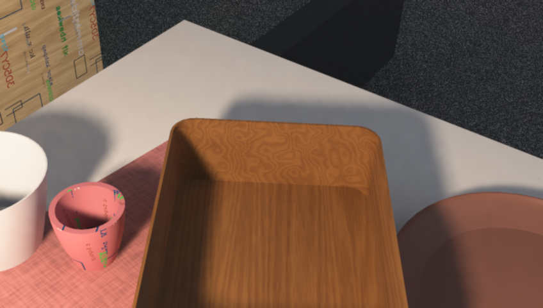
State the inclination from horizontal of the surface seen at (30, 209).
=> Approx. 80°
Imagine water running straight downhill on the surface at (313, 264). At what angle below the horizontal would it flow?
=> Approx. 0°
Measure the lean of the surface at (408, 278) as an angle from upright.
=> Approx. 68°
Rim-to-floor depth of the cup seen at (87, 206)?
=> Approx. 4.8 cm
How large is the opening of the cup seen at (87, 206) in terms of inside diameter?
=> Approx. 5.0 cm
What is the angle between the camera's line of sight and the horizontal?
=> Approx. 40°
